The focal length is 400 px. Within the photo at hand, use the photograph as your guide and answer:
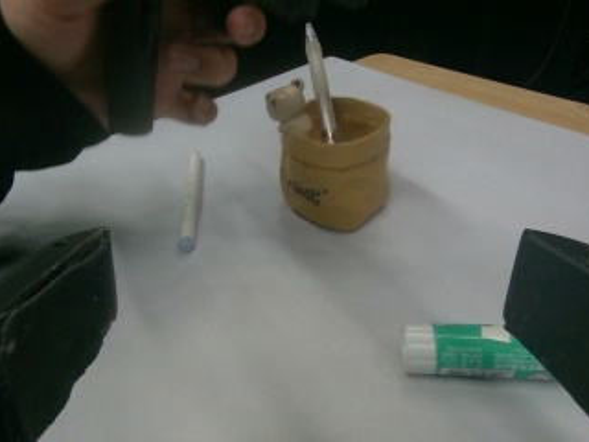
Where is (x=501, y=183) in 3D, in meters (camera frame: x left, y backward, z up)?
(-0.164, -0.329, 0.030)

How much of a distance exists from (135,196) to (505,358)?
32.8 cm

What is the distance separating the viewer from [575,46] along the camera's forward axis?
131.8 cm

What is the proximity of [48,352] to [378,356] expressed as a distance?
18.9cm

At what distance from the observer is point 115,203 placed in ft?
1.233

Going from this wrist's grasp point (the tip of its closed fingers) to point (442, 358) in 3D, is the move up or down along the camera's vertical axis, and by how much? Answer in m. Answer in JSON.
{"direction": "down", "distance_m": 0.060}

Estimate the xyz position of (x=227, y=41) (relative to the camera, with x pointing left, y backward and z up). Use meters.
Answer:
(0.037, -0.218, 0.099)

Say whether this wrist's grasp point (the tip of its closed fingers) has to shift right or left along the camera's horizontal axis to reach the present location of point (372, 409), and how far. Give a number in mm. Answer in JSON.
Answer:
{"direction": "right", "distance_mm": 37}

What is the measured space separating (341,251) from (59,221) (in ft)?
0.872

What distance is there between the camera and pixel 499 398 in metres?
0.199

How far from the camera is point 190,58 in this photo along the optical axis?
0.214 metres

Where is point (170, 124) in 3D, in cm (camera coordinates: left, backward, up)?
(16.0, -50.4, 12.4)

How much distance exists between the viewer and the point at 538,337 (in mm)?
82

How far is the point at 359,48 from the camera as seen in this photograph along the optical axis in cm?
151.2

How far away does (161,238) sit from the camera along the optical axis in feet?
1.069

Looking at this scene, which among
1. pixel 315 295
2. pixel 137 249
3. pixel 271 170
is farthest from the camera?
pixel 271 170

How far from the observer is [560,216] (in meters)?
0.291

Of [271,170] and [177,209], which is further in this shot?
[271,170]

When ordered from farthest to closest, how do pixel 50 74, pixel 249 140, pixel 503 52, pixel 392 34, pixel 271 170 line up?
1. pixel 392 34
2. pixel 503 52
3. pixel 249 140
4. pixel 271 170
5. pixel 50 74

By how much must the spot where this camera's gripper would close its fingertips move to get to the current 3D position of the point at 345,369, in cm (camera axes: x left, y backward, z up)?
(-2.6, -10.6, -7.4)

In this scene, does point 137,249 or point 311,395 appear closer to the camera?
point 311,395

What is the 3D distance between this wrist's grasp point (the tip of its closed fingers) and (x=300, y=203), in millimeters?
194

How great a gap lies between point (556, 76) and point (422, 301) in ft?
4.859

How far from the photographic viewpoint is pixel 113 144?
1.574ft

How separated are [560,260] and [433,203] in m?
0.252

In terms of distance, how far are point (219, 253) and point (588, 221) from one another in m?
0.259

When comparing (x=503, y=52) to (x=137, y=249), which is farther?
(x=503, y=52)
